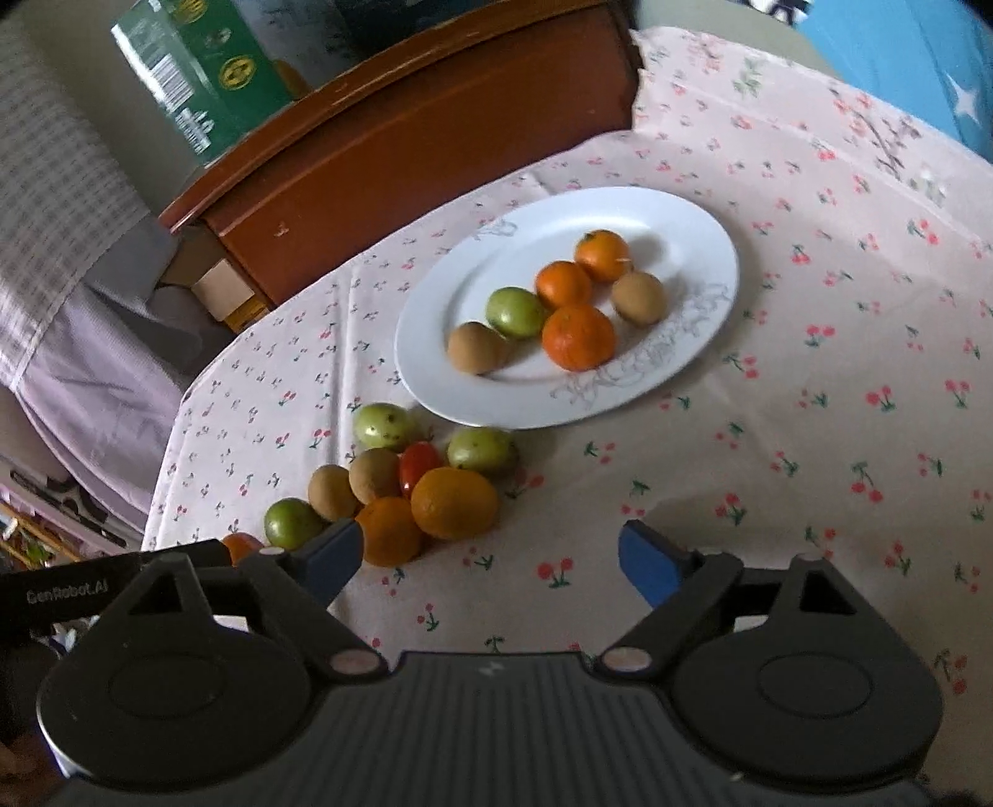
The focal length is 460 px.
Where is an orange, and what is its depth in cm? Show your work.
Pixel: (577, 334)
Edge pixels: (542, 346), (613, 329)
Apparent span = √((613 - 542)² + (346 - 329)²) = 73 px
True span ≈ 3.3 cm
Depth = focal length × true span / apparent span = 460 × 3.3 / 73 = 20.8 cm
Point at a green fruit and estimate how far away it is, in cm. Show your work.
Pixel: (515, 312)
Edge pixels: (505, 336), (525, 290)
Apparent span = √((525 - 505)² + (336 - 290)²) = 50 px
True span ≈ 2.7 cm
Depth = focal length × true span / apparent span = 460 × 2.7 / 50 = 24.8 cm
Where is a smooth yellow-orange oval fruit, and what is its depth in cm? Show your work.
Pixel: (453, 503)
Edge pixels: (411, 497), (497, 512)
Apparent span = √((497 - 411)² + (512 - 497)²) = 87 px
True span ≈ 3.5 cm
Depth = focal length × true span / apparent span = 460 × 3.5 / 87 = 18.5 cm
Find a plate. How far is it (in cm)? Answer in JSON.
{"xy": [677, 242], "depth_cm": 24.1}
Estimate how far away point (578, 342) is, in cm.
20.1
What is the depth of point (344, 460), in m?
0.256
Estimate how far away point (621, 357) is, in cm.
20.5
